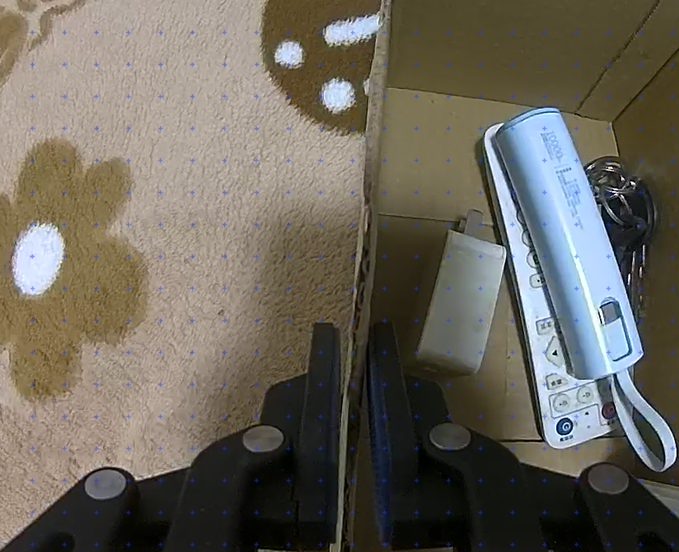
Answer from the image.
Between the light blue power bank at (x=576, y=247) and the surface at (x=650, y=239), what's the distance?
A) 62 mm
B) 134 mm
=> A)
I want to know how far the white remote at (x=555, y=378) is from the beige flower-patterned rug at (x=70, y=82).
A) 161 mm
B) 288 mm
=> B)
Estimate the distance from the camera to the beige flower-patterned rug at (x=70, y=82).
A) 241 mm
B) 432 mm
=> A)
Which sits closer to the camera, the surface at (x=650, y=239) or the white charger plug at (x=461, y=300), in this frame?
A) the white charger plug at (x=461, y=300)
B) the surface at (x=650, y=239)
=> A)
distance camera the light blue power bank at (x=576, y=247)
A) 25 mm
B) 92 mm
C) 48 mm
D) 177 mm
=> D)
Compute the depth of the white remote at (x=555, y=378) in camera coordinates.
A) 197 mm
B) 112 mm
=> A)
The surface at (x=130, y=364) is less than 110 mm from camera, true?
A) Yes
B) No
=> B)
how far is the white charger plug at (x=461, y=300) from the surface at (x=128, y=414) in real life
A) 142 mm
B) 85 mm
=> A)
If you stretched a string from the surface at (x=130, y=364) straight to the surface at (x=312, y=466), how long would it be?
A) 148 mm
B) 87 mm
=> A)
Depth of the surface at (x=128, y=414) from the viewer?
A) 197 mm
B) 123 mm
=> A)
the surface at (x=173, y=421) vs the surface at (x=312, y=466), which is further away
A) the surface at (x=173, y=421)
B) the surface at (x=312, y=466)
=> A)
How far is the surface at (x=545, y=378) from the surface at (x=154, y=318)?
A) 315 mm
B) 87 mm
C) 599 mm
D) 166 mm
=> D)
